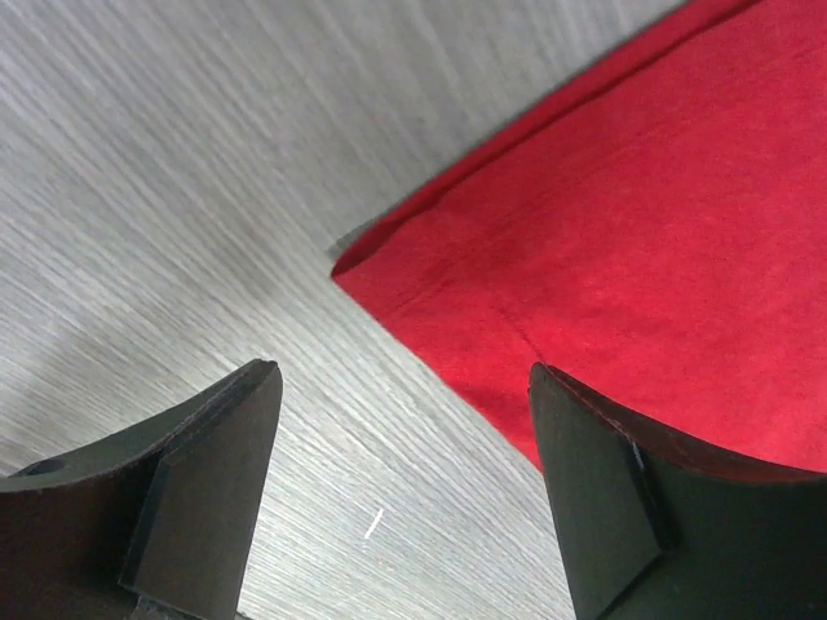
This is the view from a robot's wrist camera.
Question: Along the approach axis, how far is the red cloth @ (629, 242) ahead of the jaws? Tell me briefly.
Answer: Close to 1.8 inches.

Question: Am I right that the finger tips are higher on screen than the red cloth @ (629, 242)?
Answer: No.

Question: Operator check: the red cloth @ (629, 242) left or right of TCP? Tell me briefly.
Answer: Easy: right.

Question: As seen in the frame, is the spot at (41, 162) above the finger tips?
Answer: Yes.

